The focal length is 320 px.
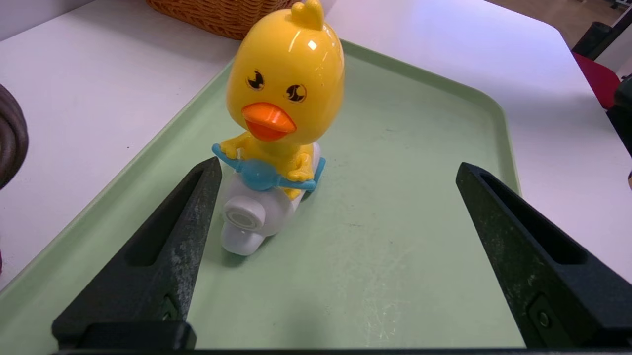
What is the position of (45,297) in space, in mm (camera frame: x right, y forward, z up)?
(-128, 150, -56)

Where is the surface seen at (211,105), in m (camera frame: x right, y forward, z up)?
(-0.085, 0.259, 0.060)

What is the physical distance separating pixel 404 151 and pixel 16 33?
334 mm

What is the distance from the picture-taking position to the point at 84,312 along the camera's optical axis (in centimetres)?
6.2

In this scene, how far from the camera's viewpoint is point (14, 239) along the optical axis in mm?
166

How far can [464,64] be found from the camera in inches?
16.12

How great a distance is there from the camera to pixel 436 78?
35.0 centimetres

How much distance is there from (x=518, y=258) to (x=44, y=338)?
7.49 inches

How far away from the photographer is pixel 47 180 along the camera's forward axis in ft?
0.626

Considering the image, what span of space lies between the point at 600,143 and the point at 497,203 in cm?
37.3

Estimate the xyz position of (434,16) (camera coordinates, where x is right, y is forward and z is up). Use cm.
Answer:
(18.9, 50.0, 25.9)

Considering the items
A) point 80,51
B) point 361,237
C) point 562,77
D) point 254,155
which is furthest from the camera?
point 562,77

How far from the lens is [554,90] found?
41.6cm

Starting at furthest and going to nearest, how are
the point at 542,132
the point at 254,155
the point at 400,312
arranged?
the point at 542,132 → the point at 400,312 → the point at 254,155

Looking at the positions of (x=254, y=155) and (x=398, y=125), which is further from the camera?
(x=398, y=125)

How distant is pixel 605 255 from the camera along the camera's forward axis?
0.246 metres

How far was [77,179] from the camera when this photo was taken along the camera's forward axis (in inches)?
7.68

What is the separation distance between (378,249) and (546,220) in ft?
0.410

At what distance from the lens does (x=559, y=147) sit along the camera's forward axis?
331 millimetres

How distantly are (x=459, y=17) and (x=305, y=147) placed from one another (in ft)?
1.604

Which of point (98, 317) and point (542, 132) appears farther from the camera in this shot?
point (542, 132)

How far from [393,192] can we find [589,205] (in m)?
0.191
